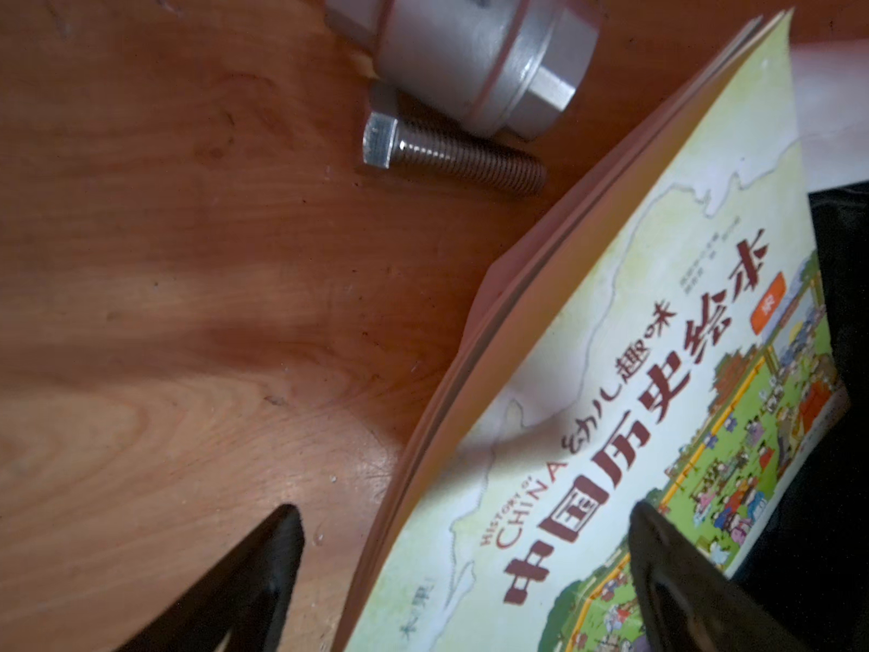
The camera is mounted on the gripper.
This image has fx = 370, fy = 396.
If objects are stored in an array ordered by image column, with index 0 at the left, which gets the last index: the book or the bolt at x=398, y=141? the book
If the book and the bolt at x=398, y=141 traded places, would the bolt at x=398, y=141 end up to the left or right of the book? right
